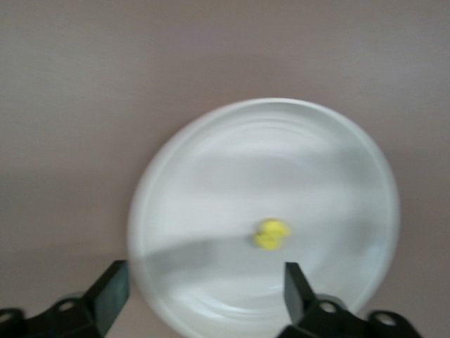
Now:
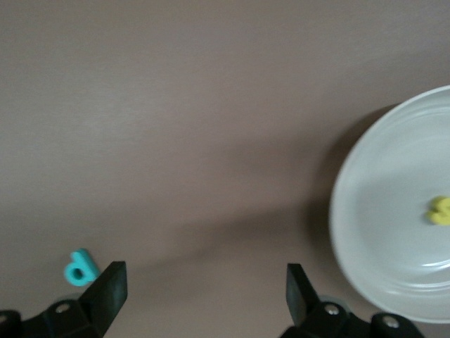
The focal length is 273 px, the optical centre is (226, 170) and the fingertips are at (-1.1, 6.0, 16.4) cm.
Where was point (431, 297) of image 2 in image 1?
[248, 325]
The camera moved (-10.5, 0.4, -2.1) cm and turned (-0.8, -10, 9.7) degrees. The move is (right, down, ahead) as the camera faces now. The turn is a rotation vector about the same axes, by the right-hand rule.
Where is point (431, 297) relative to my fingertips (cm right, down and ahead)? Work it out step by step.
In image 1: (248, 325)
Lens distortion: small
With the camera's turn undone = (248, 325) rotated by (0.8, 10, -9.7) degrees = (323, 316)
Parallax in x = 323 - 431 = -108 px
Pixels from centre = 323 - 226 = 97 px
Depth = (focal length * move right - pixels from centre * move ahead) / parallax = (273 * (-10.5) - 97 * (-2.1)) / (-108) = (-2866.5 - (-203.7)) / (-108) = -2662.8 / (-108) = 24.7 cm
Right of the camera ~ 18.7 cm
Down from the camera ~ 11.7 cm
From the fingertips = (right, down, depth) - fingertips = (18.7, 11.7, 24.7) - (-1.1, 6.0, 16.4) = (19.8, 5.7, 8.3) cm
Between the fingers? no
